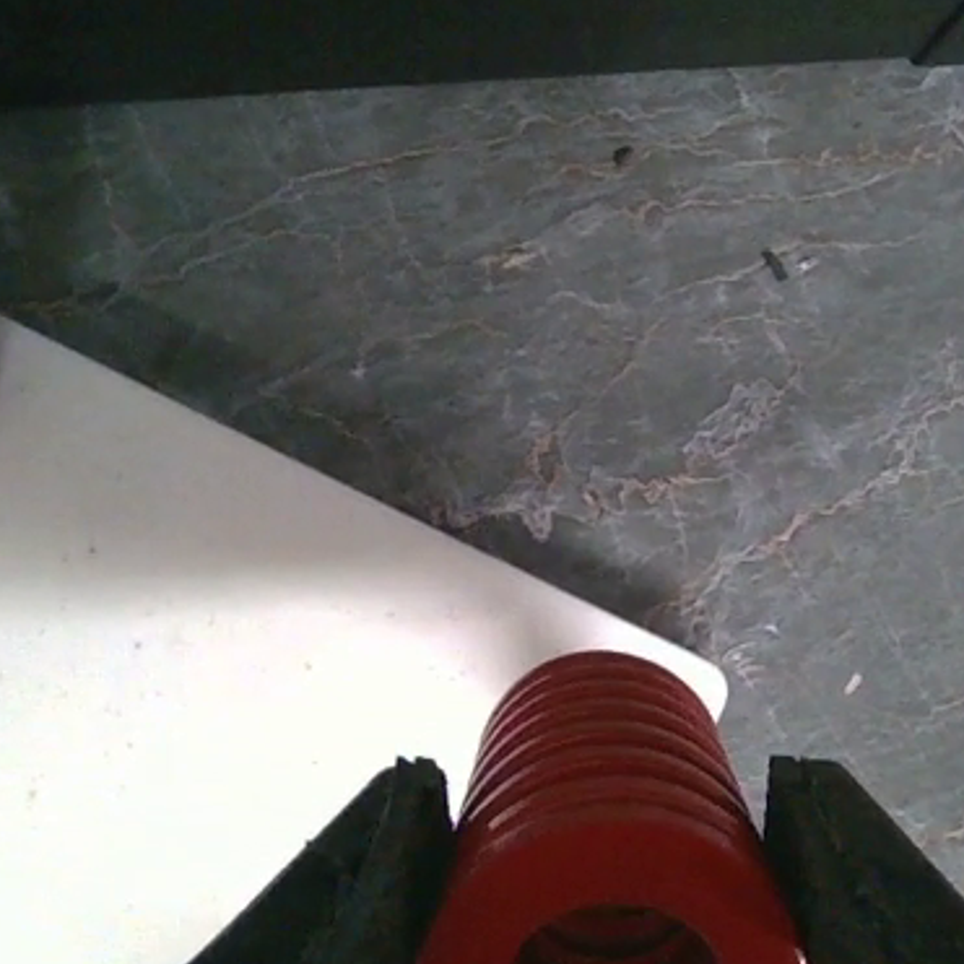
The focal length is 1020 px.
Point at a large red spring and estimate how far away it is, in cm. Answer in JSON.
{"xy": [611, 962], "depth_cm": 8.6}
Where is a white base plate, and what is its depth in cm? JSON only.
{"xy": [87, 674], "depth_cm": 15.6}
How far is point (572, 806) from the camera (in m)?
0.079
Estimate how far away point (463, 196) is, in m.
0.184
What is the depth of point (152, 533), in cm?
15.9
